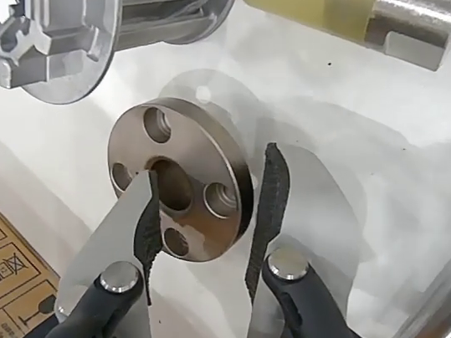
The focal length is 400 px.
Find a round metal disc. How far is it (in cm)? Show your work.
Pixel: (171, 139)
Edges: (128, 110), (238, 238)
Apparent size = √((238 - 128)² + (238 - 110)²) = 169 px
Actual size ≈ 5.2 cm
Depth = focal length × actual size / apparent size = 400 × 5.2 / 169 = 12.3 cm
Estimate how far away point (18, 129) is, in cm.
21.9
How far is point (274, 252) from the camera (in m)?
0.09
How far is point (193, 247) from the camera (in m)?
0.13
